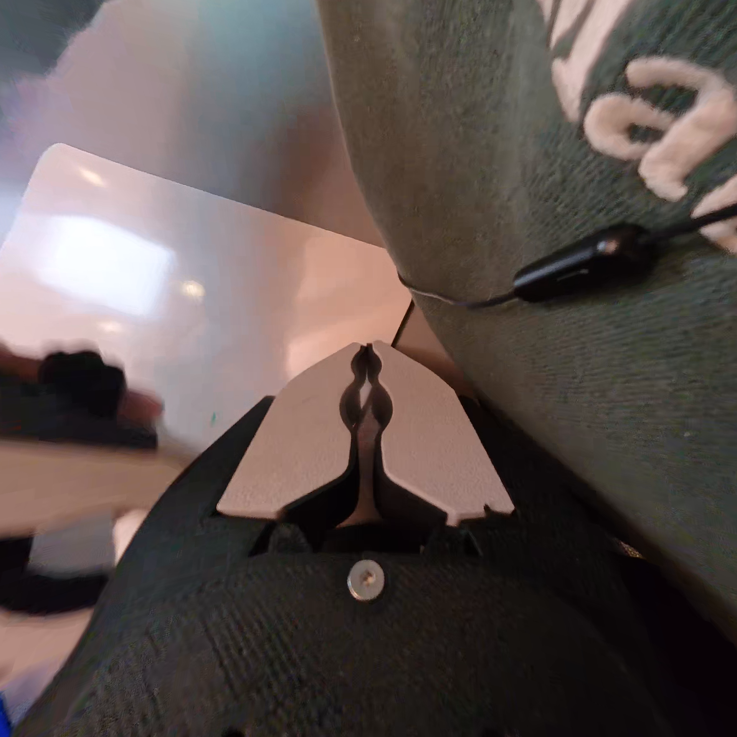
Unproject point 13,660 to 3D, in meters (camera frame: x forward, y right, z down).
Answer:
(0.094, -0.108, 0.089)

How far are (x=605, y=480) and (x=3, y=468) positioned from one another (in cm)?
14.5

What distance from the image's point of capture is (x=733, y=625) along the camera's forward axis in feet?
0.208

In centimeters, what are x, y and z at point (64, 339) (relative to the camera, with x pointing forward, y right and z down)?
(21.1, -20.8, -2.0)

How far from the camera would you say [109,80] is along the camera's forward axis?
0.228 meters

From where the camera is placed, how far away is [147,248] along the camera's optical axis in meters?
0.199

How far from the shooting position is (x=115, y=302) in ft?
0.662

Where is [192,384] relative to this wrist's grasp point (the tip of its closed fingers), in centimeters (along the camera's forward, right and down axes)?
(3.3, -10.1, 1.8)

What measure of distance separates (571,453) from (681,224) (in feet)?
0.194

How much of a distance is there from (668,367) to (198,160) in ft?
0.820

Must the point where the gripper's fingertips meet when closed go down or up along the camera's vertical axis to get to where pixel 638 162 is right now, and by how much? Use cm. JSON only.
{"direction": "up", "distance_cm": 2.3}

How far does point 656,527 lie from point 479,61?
0.355 ft

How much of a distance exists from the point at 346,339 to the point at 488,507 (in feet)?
0.345

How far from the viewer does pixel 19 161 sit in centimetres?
25.0

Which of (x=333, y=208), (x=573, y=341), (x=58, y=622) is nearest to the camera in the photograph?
(x=573, y=341)

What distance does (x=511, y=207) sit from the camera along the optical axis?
0.074 metres

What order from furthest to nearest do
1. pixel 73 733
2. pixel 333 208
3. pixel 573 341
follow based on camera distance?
pixel 333 208 → pixel 573 341 → pixel 73 733

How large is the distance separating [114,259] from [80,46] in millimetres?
194

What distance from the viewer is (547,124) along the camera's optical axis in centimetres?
5.8

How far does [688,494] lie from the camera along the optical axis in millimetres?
59

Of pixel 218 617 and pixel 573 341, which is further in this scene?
pixel 573 341

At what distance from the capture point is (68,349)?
0.105 meters

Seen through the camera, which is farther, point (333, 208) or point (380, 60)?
point (333, 208)

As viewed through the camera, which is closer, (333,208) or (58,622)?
(58,622)

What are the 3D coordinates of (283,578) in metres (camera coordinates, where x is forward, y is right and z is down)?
(0.050, -0.014, 0.034)

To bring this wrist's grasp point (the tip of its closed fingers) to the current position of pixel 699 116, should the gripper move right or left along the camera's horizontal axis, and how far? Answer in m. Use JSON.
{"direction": "right", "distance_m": 0.042}

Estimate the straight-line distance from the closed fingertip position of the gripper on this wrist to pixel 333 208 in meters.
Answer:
0.081
